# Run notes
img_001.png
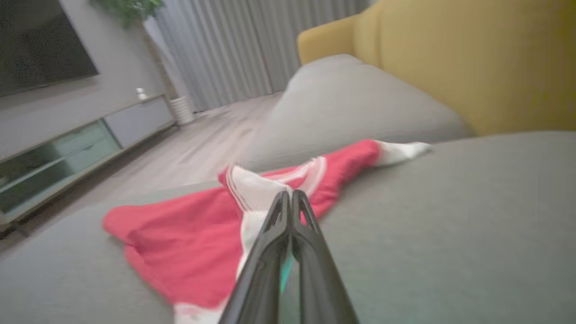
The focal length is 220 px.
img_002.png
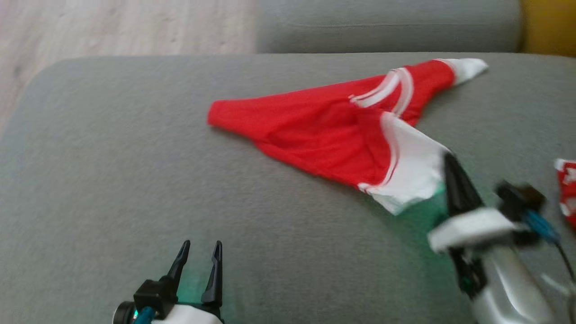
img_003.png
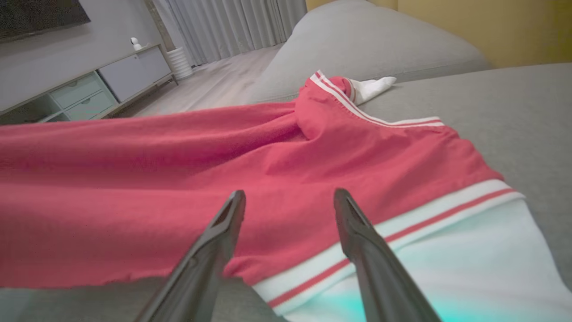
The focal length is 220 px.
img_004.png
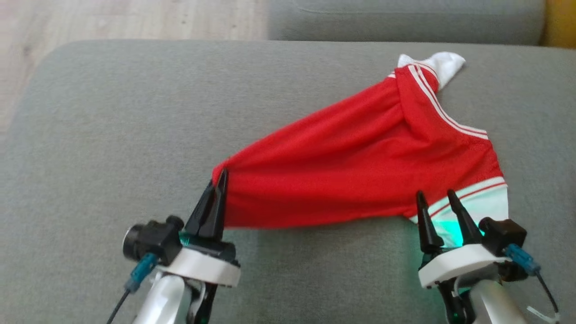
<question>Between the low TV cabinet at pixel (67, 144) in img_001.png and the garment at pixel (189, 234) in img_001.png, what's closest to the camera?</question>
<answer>The garment</answer>
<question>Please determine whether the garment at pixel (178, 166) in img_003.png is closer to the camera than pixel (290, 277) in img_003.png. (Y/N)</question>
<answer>N</answer>
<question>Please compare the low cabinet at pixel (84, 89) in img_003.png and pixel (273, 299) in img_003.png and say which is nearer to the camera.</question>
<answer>Pixel (273, 299) in img_003.png</answer>
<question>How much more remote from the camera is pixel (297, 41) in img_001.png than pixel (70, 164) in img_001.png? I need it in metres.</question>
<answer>0.74 meters</answer>
